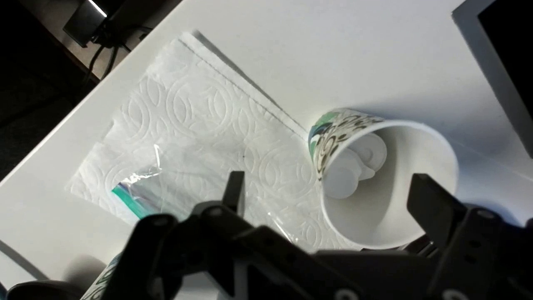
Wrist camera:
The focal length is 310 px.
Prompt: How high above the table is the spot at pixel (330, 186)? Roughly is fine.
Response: 3 inches

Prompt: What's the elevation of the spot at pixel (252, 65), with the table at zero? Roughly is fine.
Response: 0 inches

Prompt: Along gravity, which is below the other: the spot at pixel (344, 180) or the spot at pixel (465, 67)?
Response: the spot at pixel (465, 67)

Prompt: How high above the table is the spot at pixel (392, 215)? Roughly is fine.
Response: 3 inches

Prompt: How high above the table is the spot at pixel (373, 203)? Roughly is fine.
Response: 3 inches

